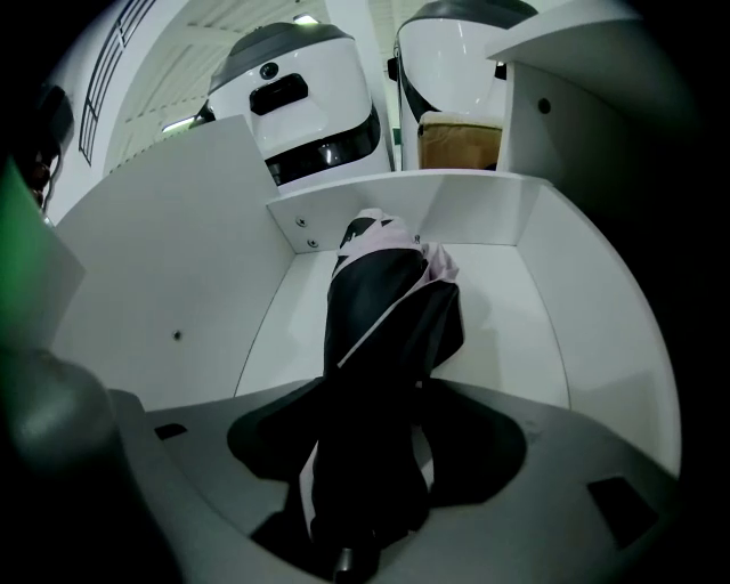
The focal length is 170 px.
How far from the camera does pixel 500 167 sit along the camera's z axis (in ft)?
0.44

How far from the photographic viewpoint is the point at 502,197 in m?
0.14

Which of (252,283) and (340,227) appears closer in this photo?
(252,283)

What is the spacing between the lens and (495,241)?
0.17 meters

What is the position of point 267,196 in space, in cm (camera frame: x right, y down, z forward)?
(-12.1, -11.5, 17.6)

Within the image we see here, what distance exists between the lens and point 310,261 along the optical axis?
21.3 centimetres

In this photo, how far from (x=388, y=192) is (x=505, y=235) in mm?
145

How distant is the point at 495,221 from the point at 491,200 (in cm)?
2.7

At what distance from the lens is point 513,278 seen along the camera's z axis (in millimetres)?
139

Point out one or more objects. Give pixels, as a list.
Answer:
- umbrella (382, 332)

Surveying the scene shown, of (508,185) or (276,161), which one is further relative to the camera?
(276,161)

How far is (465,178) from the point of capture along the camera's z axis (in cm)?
13.1

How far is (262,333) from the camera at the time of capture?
0.17 meters

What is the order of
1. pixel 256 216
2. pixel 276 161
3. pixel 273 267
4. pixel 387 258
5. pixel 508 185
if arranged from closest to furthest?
pixel 387 258
pixel 508 185
pixel 256 216
pixel 273 267
pixel 276 161

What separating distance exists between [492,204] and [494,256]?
0.180ft

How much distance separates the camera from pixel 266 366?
0.471 ft

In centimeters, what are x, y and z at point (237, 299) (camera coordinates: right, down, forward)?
(-12.9, 0.7, 14.8)

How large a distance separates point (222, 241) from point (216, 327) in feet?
0.26
